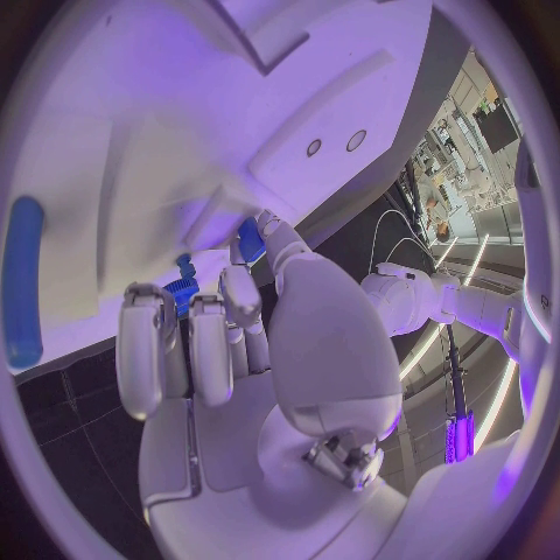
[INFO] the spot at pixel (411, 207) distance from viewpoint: 513 mm
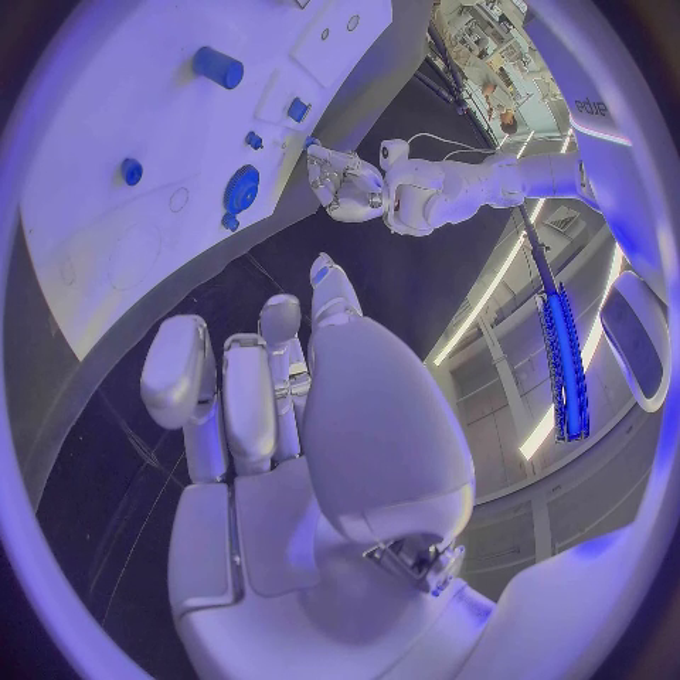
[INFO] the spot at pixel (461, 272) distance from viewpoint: 1127 mm
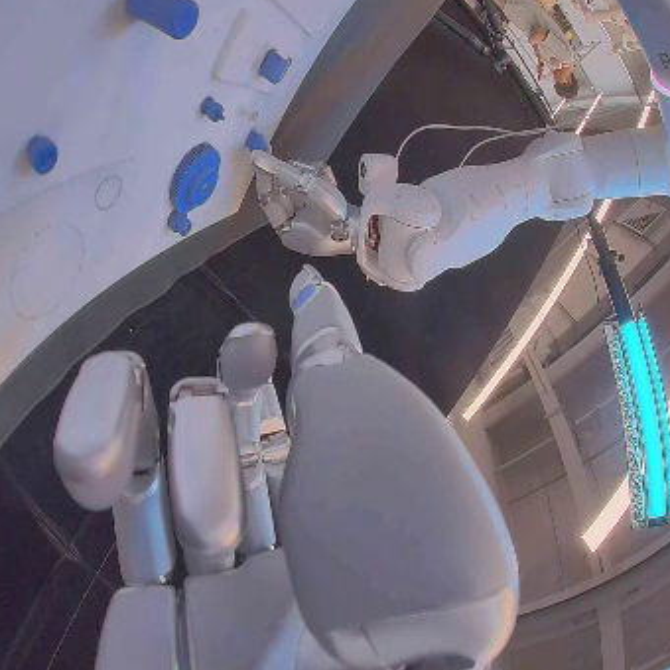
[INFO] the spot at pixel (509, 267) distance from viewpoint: 1186 mm
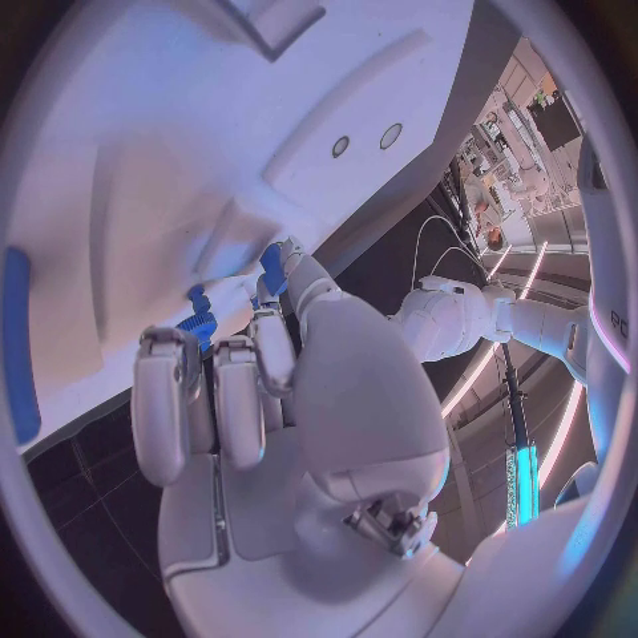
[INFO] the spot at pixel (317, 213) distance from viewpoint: 142 mm
